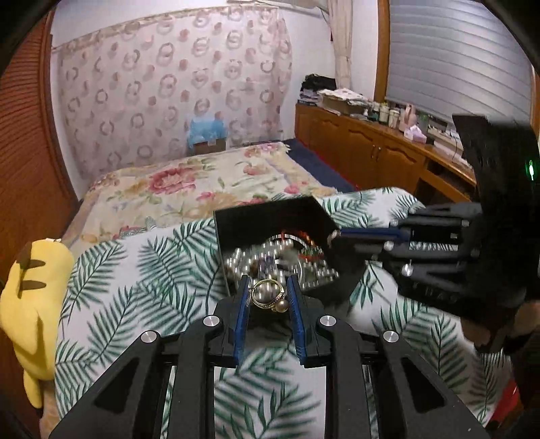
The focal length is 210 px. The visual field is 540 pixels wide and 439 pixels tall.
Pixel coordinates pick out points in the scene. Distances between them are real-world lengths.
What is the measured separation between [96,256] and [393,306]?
42.2 cm

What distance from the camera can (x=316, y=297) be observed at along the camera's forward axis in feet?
0.571

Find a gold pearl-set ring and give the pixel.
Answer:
[268,296]

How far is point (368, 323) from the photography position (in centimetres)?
18.8

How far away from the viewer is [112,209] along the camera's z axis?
2.484 feet

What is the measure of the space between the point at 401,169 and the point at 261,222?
129.1cm

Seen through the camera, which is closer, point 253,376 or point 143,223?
point 253,376

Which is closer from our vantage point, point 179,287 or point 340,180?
point 179,287

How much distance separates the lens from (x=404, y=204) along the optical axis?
364mm

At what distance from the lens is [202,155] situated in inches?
48.19

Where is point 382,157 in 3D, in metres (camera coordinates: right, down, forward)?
(0.789, -0.505, 1.242)

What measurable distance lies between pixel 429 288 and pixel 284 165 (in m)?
1.124

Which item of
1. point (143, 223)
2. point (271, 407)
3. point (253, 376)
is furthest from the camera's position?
point (143, 223)

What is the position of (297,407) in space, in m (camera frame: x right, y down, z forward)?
(0.024, 0.150, 0.127)

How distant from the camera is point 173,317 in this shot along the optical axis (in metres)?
0.189

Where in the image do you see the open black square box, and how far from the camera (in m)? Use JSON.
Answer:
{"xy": [270, 215], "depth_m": 0.258}

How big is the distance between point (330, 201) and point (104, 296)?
37.8cm

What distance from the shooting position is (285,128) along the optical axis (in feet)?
6.822

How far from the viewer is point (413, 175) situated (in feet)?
3.449
